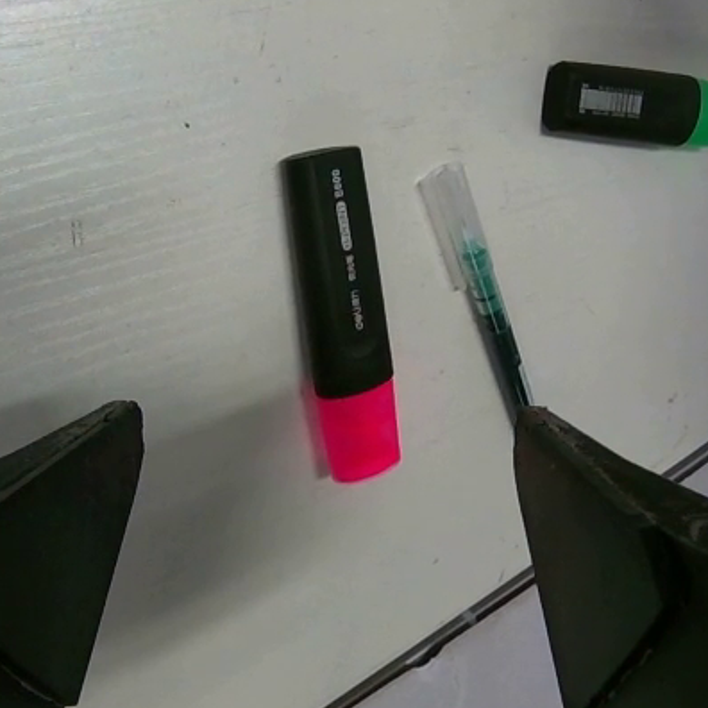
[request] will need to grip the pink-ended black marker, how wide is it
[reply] 0.025 meters.
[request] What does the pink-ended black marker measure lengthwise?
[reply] 0.104 meters.
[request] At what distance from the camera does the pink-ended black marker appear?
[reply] 0.199 meters.
